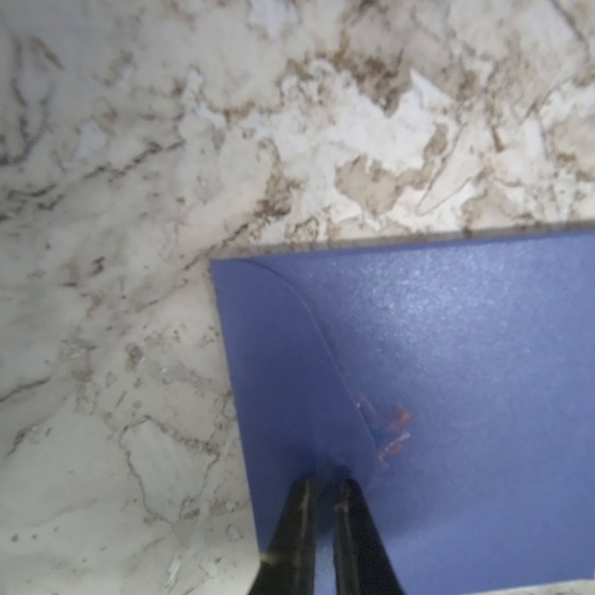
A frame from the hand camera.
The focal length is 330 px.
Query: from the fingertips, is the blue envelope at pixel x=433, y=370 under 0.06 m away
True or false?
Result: True.
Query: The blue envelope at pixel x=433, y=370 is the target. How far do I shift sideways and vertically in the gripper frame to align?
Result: Right 0.030 m / up 0.034 m.
